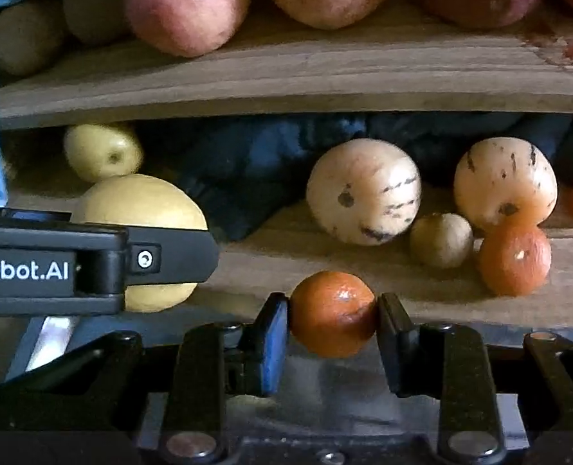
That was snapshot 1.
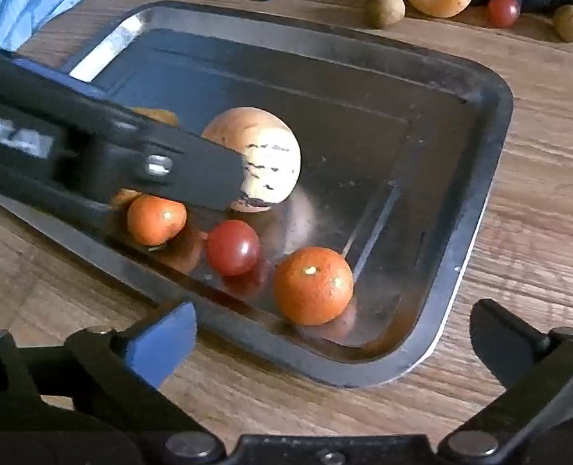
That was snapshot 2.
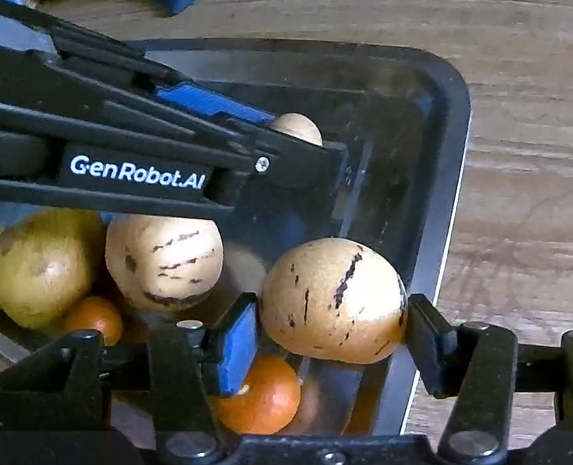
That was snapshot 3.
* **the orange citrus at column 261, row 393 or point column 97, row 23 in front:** orange citrus at column 261, row 393
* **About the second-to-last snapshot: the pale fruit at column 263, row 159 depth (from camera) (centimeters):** 21
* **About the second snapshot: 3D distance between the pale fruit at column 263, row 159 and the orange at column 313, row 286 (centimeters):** 6
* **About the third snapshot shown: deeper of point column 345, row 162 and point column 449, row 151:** point column 345, row 162
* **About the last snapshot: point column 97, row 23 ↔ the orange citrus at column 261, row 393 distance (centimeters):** 32
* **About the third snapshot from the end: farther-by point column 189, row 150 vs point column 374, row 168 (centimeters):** 6
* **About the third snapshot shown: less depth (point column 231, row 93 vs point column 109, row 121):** point column 109, row 121
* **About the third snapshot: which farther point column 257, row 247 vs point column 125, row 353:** point column 257, row 247
